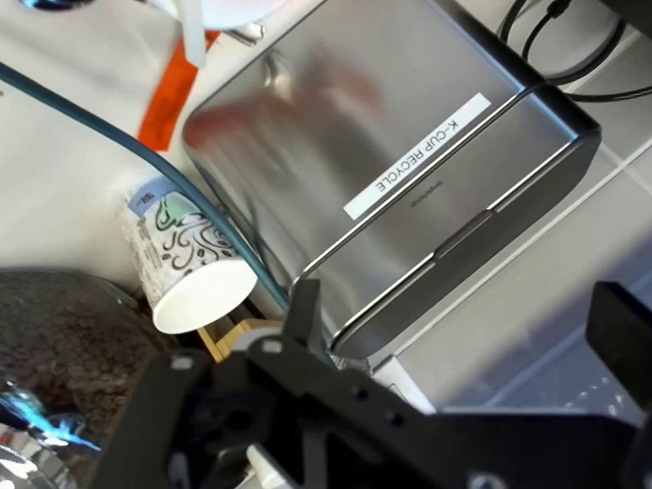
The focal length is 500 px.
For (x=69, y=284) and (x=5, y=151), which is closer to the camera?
(x=5, y=151)

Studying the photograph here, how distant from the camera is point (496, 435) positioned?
0.09 metres

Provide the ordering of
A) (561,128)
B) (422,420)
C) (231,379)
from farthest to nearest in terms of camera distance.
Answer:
1. (561,128)
2. (231,379)
3. (422,420)

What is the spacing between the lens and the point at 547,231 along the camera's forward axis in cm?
54.2

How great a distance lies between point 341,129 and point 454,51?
0.09 m

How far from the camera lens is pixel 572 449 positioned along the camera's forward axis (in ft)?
0.27

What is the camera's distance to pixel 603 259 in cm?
51.7

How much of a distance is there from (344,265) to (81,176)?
214mm

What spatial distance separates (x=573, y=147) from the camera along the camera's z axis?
0.30m

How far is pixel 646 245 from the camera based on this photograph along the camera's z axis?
504mm

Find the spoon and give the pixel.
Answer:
(193, 37)

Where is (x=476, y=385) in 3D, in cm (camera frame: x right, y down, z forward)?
(16.6, 15.6, 53.9)

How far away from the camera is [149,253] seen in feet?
1.27

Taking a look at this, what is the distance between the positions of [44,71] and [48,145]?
0.06m

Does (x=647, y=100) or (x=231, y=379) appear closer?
(x=231, y=379)

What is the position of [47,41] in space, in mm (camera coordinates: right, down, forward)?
(-160, -117, 300)

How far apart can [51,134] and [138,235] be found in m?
0.09

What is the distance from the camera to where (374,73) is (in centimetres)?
35.2
